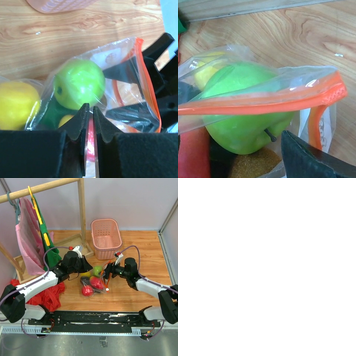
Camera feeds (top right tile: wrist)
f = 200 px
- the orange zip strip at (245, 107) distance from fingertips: 0.042 m
